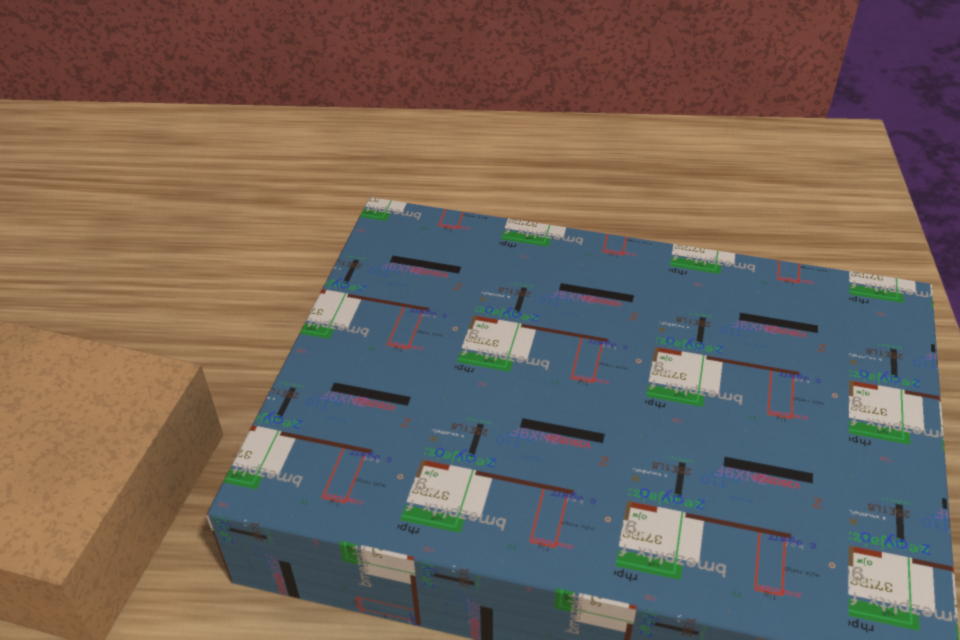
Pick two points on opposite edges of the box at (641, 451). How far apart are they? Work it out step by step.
Real span: about 20.7 cm
Opposite edges: (268, 394), (947, 499)
Span in the image = sqrt((947 - 268)^2 + (499 - 394)^2) = 687 px
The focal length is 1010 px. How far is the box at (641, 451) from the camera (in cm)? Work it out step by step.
Depth = focal length * real span / span in the image = 1010 * 20.7 / 687 = 30.4 cm
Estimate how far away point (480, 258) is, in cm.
36.7
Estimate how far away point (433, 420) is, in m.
0.316
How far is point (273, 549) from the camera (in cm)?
29.9
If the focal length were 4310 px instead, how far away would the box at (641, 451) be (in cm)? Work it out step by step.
Depth = focal length * real span / span in the image = 4310 * 20.7 / 687 = 129.9 cm
